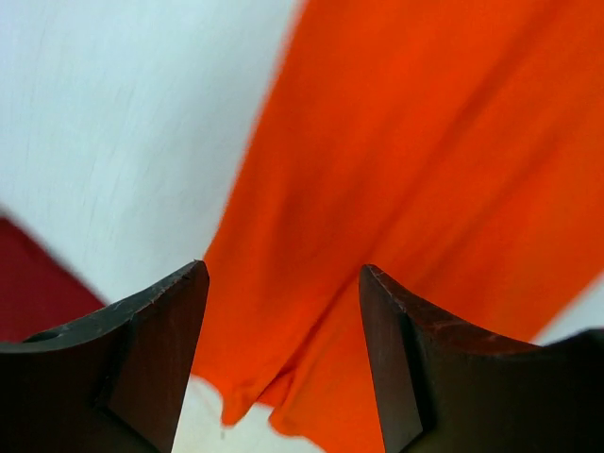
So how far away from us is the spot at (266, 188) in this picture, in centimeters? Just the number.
23.2
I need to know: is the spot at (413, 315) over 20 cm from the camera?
No.
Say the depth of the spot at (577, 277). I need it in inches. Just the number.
7.9
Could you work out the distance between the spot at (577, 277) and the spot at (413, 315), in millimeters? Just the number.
167
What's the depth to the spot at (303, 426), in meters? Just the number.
0.302
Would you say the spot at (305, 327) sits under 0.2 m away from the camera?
No.
